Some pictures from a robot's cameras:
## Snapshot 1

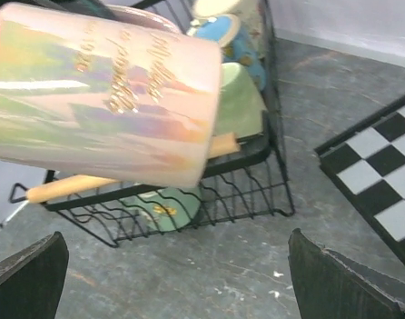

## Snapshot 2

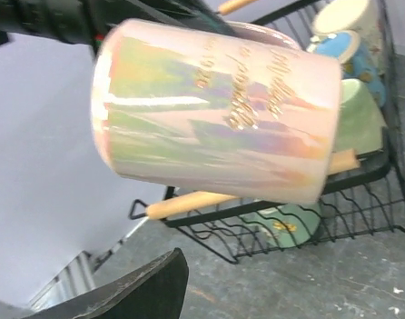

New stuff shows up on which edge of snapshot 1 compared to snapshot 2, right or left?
right
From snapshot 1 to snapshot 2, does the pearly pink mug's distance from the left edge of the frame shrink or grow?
grow
